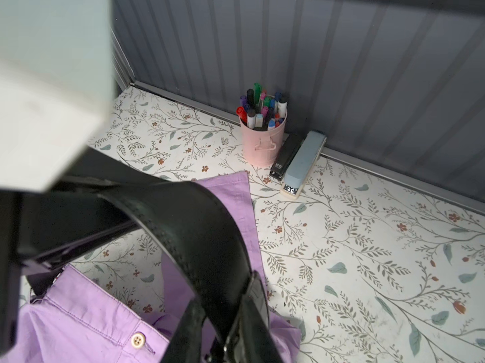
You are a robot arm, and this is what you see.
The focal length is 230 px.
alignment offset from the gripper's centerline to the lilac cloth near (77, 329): 0.162 metres left, 0.160 metres down
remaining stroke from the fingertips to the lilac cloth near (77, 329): 0.090 metres
